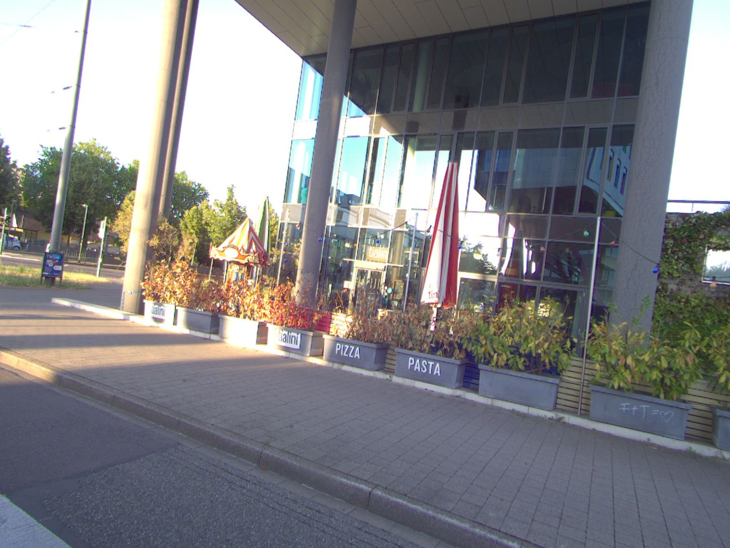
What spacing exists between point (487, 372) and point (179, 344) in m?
5.30

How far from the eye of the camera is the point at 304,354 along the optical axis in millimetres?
7679

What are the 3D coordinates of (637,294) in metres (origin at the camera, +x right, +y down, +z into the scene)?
(4.37, 0.32, 7.38)

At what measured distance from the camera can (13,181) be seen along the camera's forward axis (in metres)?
49.5

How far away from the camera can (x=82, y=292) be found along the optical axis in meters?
16.4

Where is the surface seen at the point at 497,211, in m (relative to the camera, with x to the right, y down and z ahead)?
(4.37, -1.97, 15.03)

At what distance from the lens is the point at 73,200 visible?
181 feet

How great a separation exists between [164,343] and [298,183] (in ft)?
41.2

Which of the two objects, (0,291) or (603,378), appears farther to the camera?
(0,291)

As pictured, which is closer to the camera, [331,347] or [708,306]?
[331,347]

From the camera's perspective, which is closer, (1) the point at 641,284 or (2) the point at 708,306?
(1) the point at 641,284

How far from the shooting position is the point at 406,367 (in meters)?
6.82

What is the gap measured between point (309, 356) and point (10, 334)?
473cm

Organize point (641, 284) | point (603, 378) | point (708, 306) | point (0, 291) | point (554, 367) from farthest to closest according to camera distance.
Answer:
point (708, 306) > point (0, 291) > point (641, 284) > point (554, 367) > point (603, 378)

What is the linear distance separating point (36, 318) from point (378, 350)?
685cm

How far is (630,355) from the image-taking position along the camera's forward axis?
565cm

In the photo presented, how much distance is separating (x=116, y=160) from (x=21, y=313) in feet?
229

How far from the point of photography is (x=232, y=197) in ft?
103

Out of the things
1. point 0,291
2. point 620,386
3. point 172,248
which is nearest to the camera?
point 620,386

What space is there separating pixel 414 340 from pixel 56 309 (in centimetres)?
882

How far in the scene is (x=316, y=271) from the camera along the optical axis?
39.1 feet

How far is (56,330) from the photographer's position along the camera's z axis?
781 cm

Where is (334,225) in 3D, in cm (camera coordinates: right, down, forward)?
(-122, -186, 1798)
